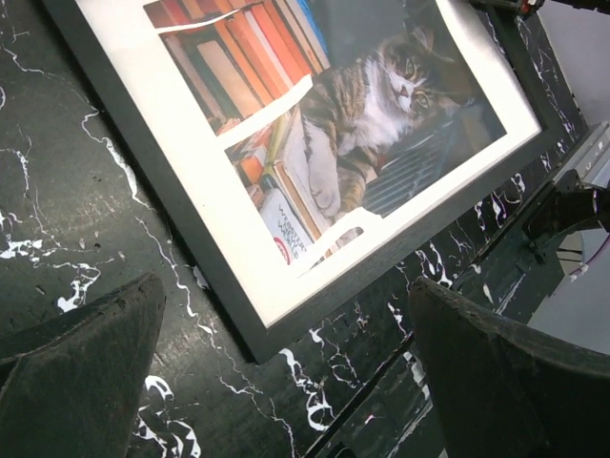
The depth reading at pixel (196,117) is 34.5 centimeters.
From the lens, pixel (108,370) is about 10.2 centimeters away.
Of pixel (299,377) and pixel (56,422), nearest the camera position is pixel (56,422).
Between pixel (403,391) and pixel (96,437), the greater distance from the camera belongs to pixel (403,391).
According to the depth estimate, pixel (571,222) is 62.1 centimeters from the camera.
